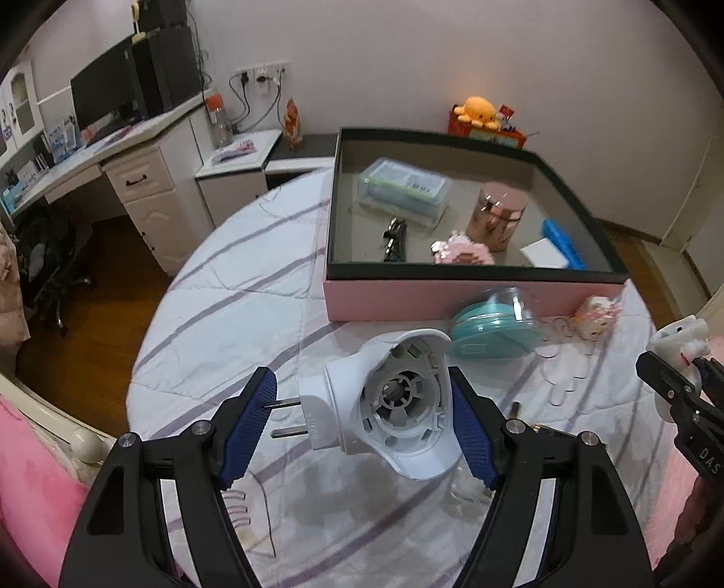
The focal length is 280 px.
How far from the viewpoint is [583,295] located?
0.592 feet

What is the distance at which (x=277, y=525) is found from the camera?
0.117 metres

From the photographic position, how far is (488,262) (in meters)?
0.201

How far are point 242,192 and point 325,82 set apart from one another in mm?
612

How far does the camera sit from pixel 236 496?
0.126m

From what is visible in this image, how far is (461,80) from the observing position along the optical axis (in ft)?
3.003

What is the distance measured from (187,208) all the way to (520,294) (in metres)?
1.099

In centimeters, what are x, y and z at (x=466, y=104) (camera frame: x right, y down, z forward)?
(47.2, -81.4, 90.0)

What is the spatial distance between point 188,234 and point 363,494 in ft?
3.734

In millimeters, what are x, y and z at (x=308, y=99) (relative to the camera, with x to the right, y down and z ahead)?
(-207, -888, 1011)

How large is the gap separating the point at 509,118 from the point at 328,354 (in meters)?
1.441

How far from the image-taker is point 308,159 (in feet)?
3.224

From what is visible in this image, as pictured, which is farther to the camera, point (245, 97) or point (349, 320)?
point (245, 97)

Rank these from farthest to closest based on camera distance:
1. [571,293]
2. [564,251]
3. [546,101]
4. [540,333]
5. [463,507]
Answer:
1. [546,101]
2. [564,251]
3. [571,293]
4. [540,333]
5. [463,507]

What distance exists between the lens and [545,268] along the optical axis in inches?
6.46

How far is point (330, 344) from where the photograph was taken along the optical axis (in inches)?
7.55

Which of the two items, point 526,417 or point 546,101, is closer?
point 526,417

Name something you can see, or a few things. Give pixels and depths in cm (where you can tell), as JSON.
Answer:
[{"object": "bed", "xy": [235, 290], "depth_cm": 21.9}, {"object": "blue case", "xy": [566, 242], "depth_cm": 23.7}, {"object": "white card", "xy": [543, 253], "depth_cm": 21.4}, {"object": "rose-gold jar", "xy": [496, 215], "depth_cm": 21.4}, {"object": "box", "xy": [453, 294], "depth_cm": 17.9}, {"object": "clear lidded case", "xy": [403, 190]}]
